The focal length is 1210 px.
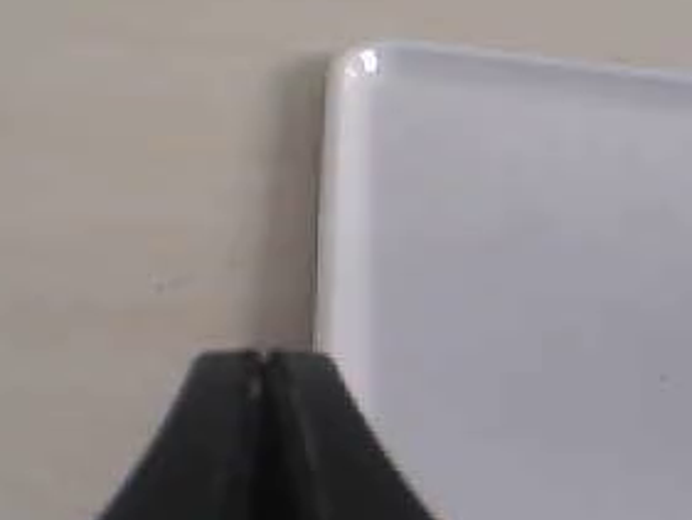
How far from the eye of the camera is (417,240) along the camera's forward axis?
16.37 inches

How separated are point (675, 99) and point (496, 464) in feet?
0.70

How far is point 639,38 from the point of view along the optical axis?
0.55 m

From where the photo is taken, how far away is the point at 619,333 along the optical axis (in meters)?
0.40

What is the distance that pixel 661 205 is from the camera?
0.45m

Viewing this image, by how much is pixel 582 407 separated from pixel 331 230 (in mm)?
96

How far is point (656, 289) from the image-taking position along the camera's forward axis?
0.41 m

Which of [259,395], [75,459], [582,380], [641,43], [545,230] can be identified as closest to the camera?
[259,395]

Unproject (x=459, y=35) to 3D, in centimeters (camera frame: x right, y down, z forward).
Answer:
(5.0, -9.8, 52.8)

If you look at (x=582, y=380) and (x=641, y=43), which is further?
(x=641, y=43)

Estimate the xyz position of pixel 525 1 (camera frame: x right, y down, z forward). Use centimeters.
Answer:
(8.3, -11.9, 55.8)

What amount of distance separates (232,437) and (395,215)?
0.33 metres

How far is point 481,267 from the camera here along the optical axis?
1.348 ft

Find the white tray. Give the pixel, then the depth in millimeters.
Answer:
[636, 351], 391 millimeters

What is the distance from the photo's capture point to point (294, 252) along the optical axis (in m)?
0.41

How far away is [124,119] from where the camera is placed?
1.472 feet

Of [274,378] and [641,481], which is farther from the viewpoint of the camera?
[641,481]

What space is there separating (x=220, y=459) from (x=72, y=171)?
1.118 feet
